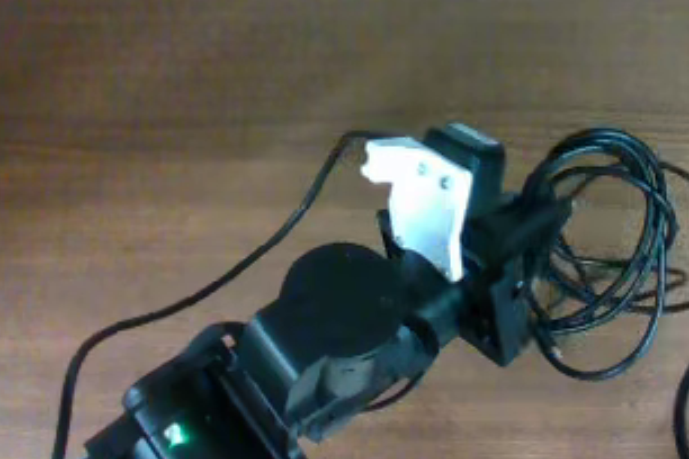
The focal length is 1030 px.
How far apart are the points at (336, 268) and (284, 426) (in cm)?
7.7
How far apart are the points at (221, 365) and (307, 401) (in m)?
0.060
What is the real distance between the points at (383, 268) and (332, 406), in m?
0.089
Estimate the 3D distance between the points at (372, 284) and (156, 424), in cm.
12.4
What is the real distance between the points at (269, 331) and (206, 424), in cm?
7.7
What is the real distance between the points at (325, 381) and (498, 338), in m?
0.117
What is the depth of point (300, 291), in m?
0.456
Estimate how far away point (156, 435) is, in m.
0.478
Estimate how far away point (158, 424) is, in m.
0.480
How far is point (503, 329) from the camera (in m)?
0.546
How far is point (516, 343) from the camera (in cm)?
55.9
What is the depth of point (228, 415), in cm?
49.4
